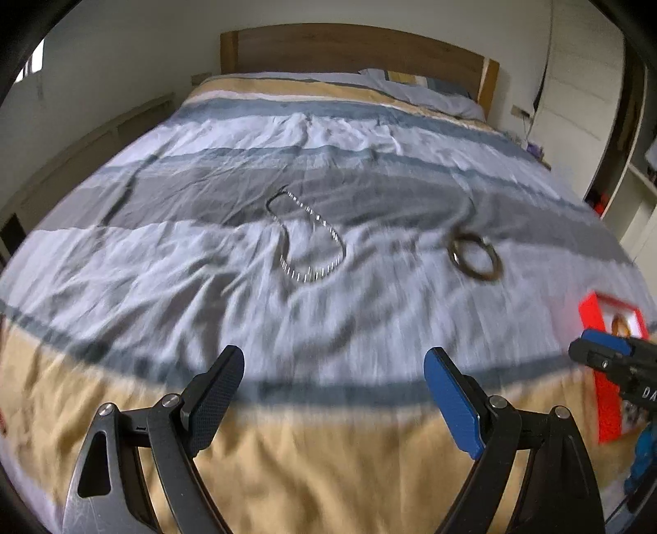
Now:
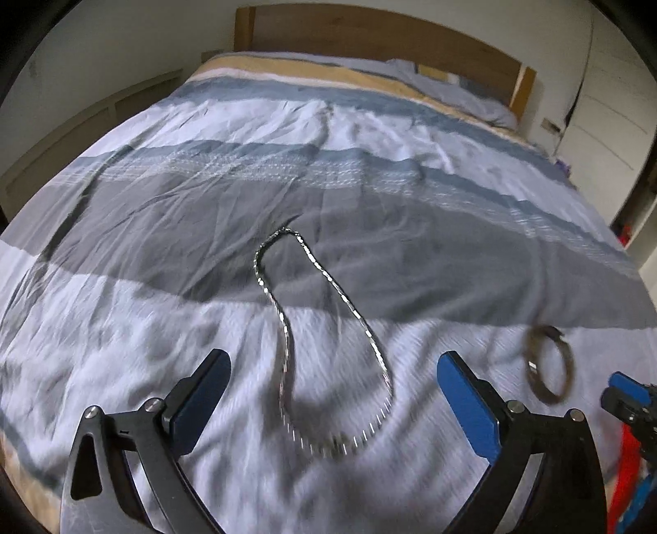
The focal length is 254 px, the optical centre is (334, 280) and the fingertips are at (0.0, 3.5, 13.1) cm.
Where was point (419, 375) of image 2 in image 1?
[360, 245]
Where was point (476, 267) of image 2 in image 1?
[406, 201]
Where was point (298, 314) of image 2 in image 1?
[291, 224]
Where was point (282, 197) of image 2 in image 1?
[278, 176]
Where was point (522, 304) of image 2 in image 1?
[444, 220]
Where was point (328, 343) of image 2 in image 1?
[307, 233]
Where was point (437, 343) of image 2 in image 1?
[374, 233]
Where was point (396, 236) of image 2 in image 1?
[349, 189]
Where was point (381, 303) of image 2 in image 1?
[339, 218]
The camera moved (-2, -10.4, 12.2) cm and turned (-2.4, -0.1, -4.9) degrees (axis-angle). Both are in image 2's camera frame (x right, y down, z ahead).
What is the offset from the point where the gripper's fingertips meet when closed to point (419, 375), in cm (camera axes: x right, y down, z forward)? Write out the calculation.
Match in image 1: (360, 245)
Lens distortion: too large to triangulate
Depth by eye ≈ 14.3 cm
Right of the camera ≈ 5.2 cm
Down from the camera ≈ 5.9 cm
From the fingertips = (right, down, depth) - fingertips = (5.2, 5.9, 14.3) - (0.0, 3.5, 13.1) = (5.2, 2.4, 1.2) cm
If I closed now, would that point be between the fingertips? no
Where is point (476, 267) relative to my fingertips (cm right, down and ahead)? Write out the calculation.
Match in image 1: (406, 201)
Lens distortion: too large to triangulate
Depth by eye ≈ 21.2 cm
Right of the camera ≈ 13.4 cm
Down from the camera ≈ -1.2 cm
From the fingertips = (right, down, depth) - fingertips = (13.4, -1.2, 21.2) - (0.0, 3.5, 13.1) = (13.4, -4.7, 8.1) cm
If I closed now, would that point be between the fingertips? no
